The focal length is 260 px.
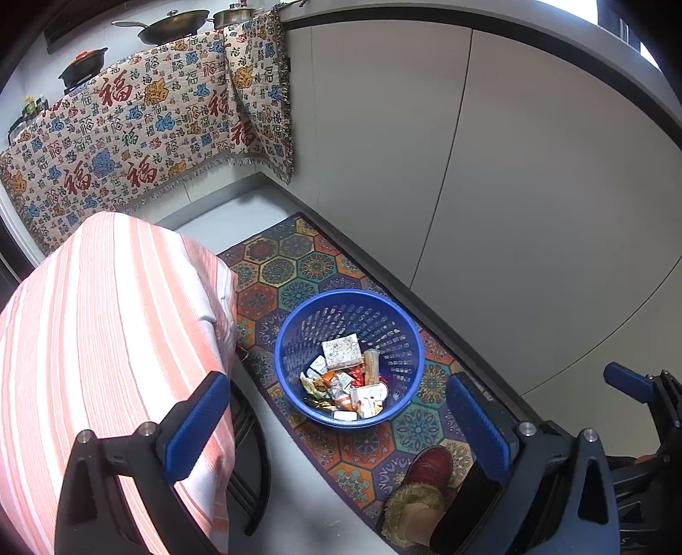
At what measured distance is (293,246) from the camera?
0.906 m

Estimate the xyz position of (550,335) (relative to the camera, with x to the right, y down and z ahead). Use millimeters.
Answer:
(394, 74, 359)

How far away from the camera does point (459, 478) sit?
18.16 inches

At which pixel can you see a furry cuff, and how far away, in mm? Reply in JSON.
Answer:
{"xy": [420, 483], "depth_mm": 402}

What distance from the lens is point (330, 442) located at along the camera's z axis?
0.532 metres

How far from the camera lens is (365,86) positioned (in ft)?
1.305

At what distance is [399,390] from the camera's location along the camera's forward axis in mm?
475

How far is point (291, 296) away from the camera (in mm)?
777

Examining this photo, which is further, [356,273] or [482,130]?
[356,273]

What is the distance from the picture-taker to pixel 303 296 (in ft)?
2.559

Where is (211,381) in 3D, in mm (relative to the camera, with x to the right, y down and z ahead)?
(-51, 35, 94)

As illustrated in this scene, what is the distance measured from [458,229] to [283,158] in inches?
24.44

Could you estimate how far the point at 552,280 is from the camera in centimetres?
31.6

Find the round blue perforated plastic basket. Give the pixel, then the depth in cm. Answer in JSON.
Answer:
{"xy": [350, 357], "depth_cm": 56.6}

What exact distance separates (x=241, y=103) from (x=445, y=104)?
0.751 m

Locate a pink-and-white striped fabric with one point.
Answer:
(98, 342)

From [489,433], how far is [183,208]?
119.3 centimetres

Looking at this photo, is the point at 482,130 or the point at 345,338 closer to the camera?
the point at 482,130

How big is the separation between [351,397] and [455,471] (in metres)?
0.333

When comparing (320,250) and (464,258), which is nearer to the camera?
(464,258)
